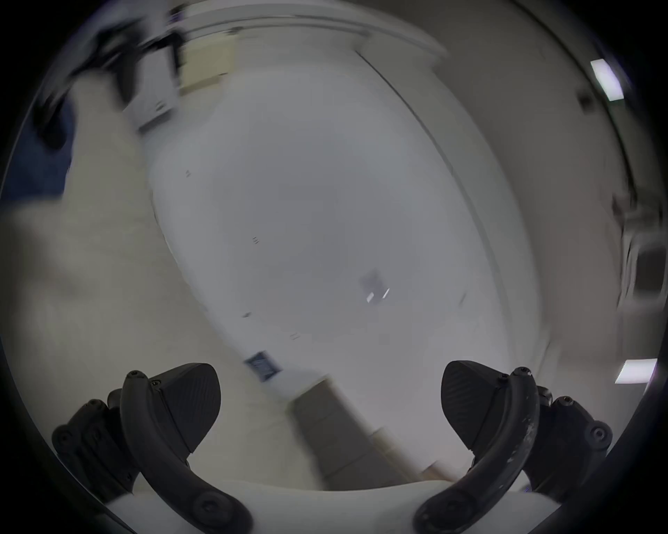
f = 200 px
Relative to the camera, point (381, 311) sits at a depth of 1.4 metres.
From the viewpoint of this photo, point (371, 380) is 1.3 metres away.
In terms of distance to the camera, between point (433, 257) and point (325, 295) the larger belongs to point (433, 257).
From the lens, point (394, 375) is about 1.4 metres away.
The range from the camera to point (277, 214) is 1.2 metres.
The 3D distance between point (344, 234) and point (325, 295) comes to 0.4 metres.
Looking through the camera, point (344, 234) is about 1.3 metres away.
